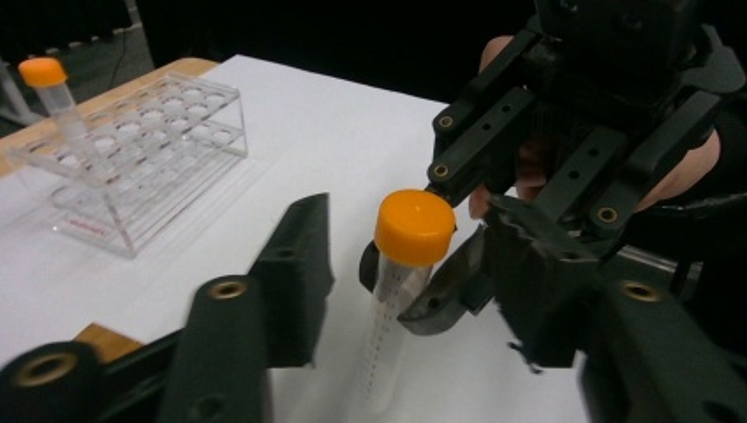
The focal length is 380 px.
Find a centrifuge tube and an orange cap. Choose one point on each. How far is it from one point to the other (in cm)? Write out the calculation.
Centrifuge tube: at (43, 73), depth ~ 24.3 cm
Orange cap: at (416, 224), depth ~ 10.4 cm
Offset in the image plane ~ 24.1 cm
Depth offset = 24.3 - 10.4 = 13.9 cm
Total distance = sqrt(offset in the image plane**2 + depth offset**2) = sqrt(24.1**2 + 13.9**2) = 27.8 cm
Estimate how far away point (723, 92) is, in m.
0.118
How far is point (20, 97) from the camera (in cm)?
143.1
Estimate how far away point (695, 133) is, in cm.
11.9
